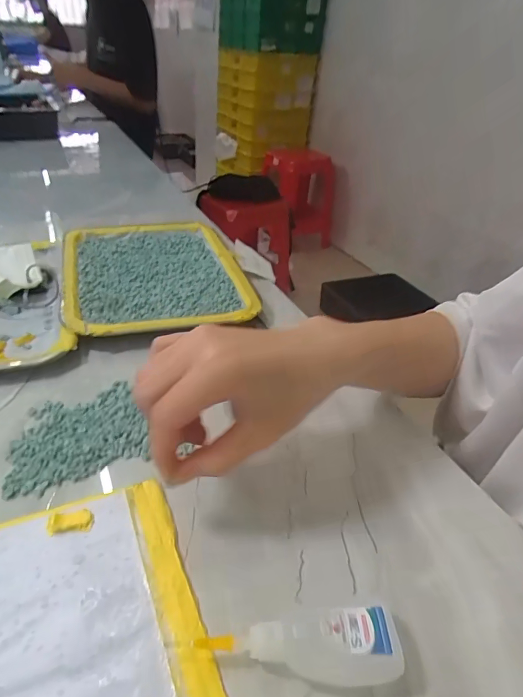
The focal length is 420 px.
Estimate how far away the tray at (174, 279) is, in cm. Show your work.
Endpoints: (61, 311), (259, 296)
Actual span ≈ 21.9 cm
Span in the image = √((259 - 61)² + (311 - 296)²) = 199 px
Depth = focal length × actual span / span in the image = 420 × 21.9 / 199 = 46.2 cm
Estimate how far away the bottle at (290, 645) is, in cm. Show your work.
Endpoints: (196, 647), (395, 627)
Actual span ≈ 9.2 cm
Span in the image = √((395 - 196)² + (647 - 627)²) = 200 px
Depth = focal length × actual span / span in the image = 420 × 9.2 / 200 = 19.3 cm
